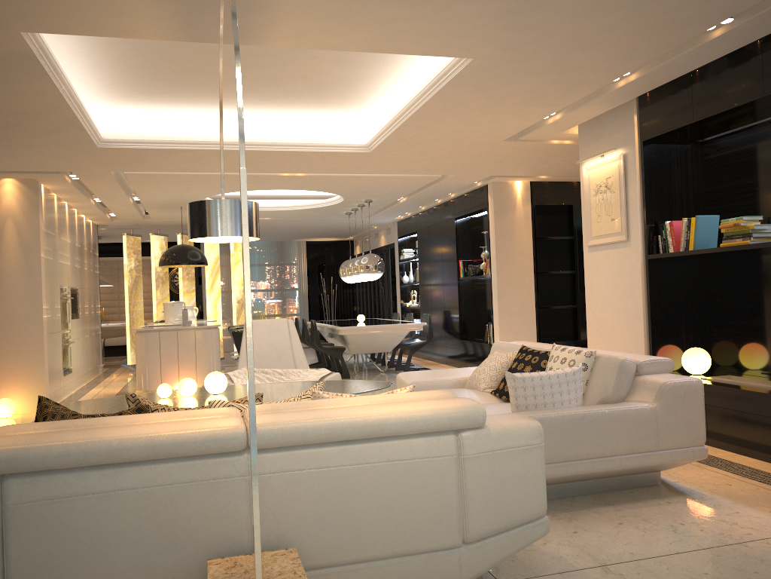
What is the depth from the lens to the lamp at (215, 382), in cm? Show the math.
Edge pixels: (203, 382), (227, 382)
Physical span across the line of sight ~ 15.1 cm
Span in the image = 227 - 203 = 24 px
Focal length ~ 670 px
Depth = focal length * physical span / span in the image = 670 * 15.1 / 24 = 421.5 cm
